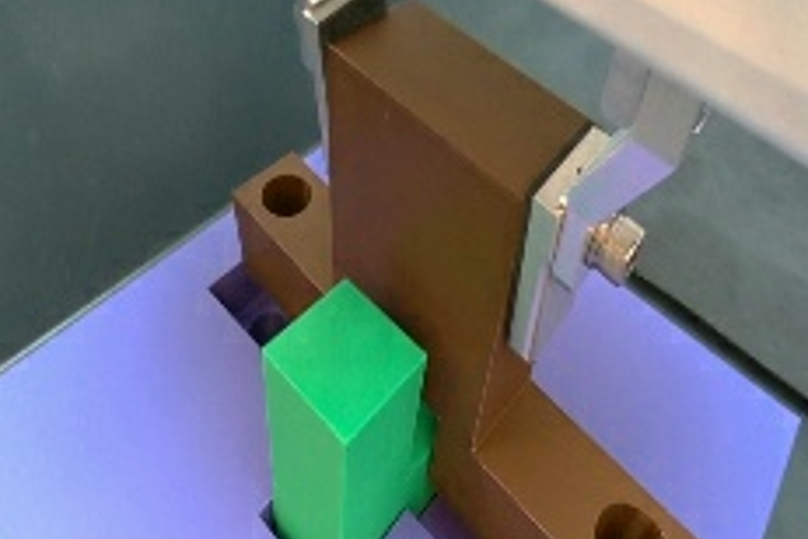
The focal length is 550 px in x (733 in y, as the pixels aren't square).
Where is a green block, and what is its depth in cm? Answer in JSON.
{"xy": [344, 383], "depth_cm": 13.6}
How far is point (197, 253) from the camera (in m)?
0.233
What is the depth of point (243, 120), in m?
0.326
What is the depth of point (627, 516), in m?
0.157
